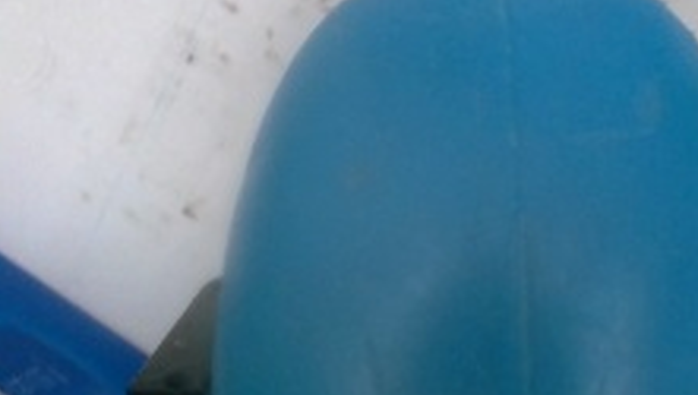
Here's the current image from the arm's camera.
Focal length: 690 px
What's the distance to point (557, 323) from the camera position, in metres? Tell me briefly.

Point (557, 323) sits 0.063 m from the camera.

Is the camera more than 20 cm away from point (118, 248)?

yes

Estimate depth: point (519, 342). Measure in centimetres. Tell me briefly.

The distance between the lens and point (519, 342) is 6.3 cm.

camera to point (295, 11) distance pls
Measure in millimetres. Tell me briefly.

Along the camera's viewing axis, point (295, 11) is 332 mm out.

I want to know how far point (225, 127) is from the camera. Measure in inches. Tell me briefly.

Point (225, 127) sits 13.7 in from the camera.

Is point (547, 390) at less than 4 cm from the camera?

no

